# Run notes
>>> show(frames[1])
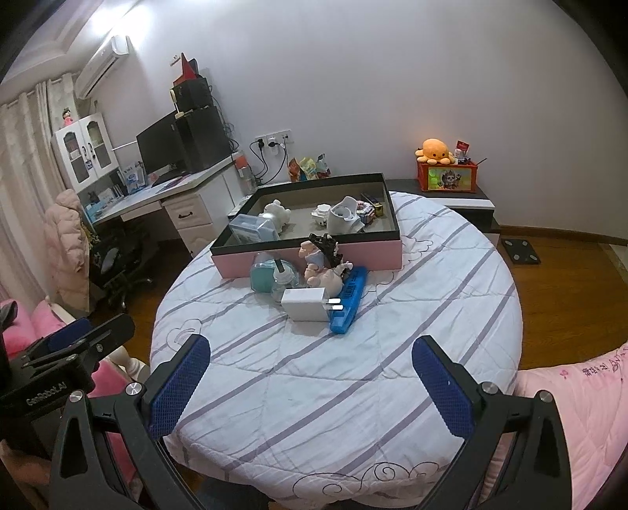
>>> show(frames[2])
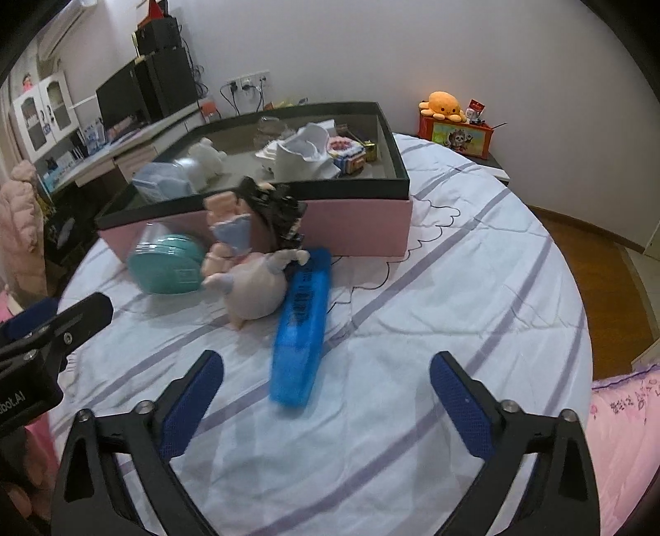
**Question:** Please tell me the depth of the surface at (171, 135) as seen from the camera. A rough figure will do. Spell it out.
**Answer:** eighty-seven centimetres

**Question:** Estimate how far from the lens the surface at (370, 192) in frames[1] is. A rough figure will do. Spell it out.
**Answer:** forty-eight centimetres

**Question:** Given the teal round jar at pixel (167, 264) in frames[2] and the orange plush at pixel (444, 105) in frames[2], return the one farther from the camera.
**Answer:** the orange plush

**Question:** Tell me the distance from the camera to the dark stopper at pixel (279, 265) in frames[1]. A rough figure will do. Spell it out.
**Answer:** twenty-eight centimetres

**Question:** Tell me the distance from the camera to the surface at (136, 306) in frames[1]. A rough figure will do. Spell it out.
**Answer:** one hundred sixty-two centimetres

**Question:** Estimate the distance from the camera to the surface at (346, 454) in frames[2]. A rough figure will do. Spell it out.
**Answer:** ten centimetres

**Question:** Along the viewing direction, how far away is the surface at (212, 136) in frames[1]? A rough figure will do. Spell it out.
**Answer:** one hundred twenty-three centimetres

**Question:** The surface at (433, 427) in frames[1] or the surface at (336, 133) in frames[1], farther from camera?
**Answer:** the surface at (336, 133) in frames[1]

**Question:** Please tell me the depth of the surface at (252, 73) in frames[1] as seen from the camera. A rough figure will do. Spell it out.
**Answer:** one hundred eight centimetres

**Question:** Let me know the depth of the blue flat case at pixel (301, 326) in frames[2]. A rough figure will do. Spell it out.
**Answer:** fourteen centimetres

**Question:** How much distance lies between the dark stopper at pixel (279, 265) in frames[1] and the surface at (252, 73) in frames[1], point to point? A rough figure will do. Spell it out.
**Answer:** one hundred forty-six centimetres

